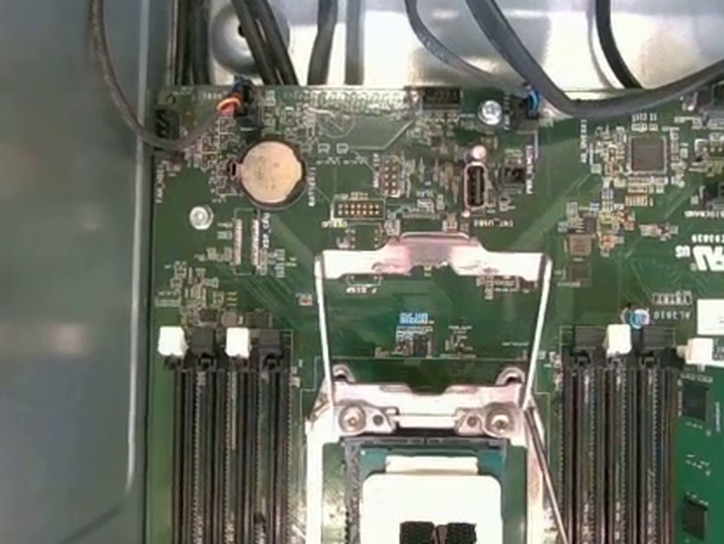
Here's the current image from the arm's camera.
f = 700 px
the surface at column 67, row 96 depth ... 7.1 in.
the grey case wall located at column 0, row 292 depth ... 6.0 in.
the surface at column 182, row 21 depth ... 9.7 in.
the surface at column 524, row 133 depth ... 8.9 in.
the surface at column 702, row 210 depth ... 8.6 in.
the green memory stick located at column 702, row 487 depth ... 7.6 in.
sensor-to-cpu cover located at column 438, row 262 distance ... 8.6 in.
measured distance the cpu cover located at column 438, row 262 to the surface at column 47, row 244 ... 4.4 in.
